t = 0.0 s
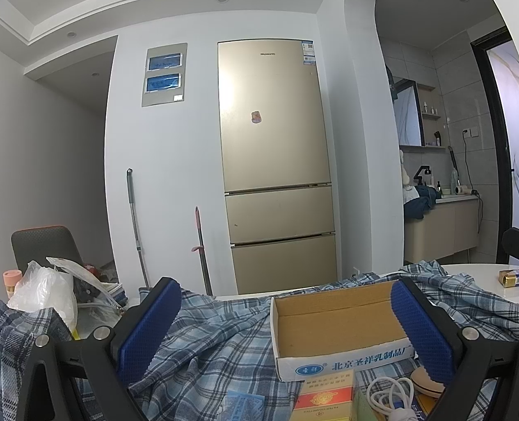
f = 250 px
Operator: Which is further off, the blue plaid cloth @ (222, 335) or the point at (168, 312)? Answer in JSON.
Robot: {"estimate": "blue plaid cloth @ (222, 335)"}
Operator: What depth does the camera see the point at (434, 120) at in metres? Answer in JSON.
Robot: {"estimate_m": 1.76}
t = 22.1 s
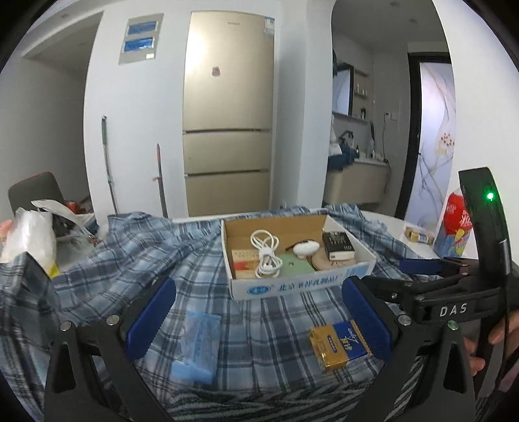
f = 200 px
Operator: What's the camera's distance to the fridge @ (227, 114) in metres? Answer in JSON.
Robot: {"estimate_m": 1.00}
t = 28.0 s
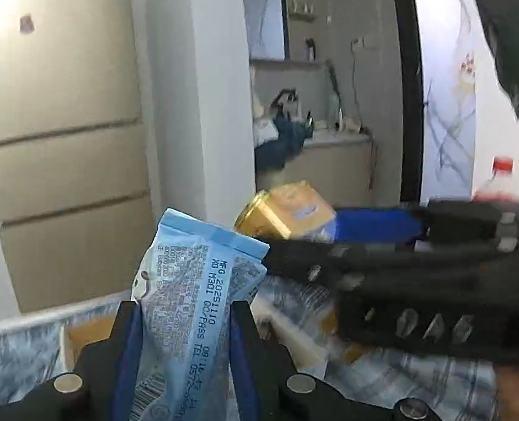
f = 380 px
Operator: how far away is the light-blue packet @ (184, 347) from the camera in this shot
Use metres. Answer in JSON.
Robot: {"estimate_m": 0.11}
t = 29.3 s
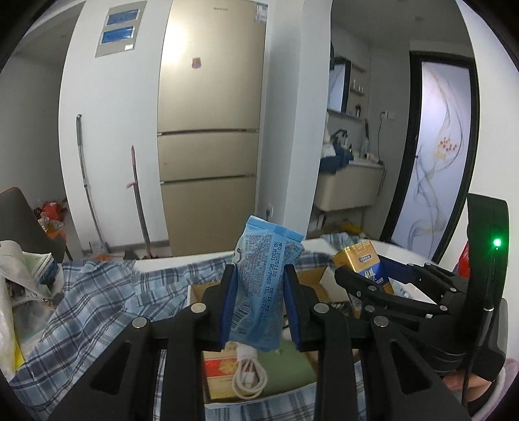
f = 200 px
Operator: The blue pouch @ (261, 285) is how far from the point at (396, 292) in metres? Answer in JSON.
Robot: {"estimate_m": 0.32}
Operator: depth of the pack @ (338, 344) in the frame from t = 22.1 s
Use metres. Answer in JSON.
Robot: {"estimate_m": 0.17}
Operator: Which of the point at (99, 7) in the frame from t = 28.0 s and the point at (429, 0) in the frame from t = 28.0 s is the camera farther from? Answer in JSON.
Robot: {"estimate": "point at (429, 0) in the frame from t = 28.0 s"}
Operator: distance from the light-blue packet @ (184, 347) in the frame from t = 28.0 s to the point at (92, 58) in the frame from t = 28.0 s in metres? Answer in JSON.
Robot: {"estimate_m": 1.15}
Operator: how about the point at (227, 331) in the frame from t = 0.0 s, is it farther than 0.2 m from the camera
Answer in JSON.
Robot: {"estimate": true}
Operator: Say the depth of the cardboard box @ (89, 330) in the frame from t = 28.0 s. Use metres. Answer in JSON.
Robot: {"estimate_m": 0.40}
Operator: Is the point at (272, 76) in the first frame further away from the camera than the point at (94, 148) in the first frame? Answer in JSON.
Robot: {"estimate": false}
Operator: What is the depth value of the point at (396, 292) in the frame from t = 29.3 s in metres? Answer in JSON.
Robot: {"estimate_m": 0.29}
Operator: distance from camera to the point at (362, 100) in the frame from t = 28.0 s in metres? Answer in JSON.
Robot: {"estimate_m": 2.20}
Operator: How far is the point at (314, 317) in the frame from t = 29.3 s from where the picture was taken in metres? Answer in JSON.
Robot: {"estimate_m": 0.07}
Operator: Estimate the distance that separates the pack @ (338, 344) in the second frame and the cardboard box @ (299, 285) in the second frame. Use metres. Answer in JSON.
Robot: {"estimate_m": 0.11}
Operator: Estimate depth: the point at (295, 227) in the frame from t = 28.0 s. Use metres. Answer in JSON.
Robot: {"estimate_m": 0.17}
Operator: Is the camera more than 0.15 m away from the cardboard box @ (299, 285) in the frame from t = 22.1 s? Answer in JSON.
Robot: {"estimate": true}
